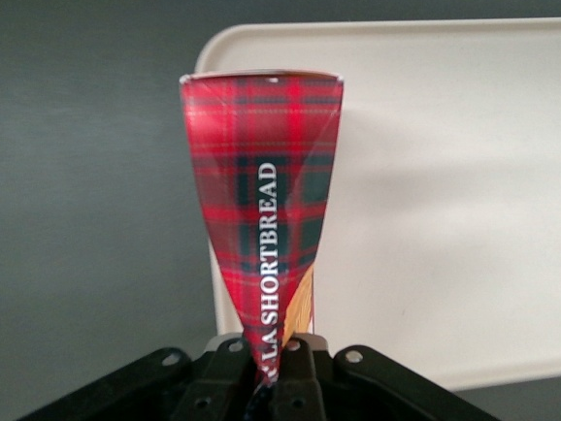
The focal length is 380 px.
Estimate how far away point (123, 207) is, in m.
0.244
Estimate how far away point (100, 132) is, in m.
0.237
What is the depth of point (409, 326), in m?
0.276
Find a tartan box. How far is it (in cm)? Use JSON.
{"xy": [265, 199], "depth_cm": 9.4}
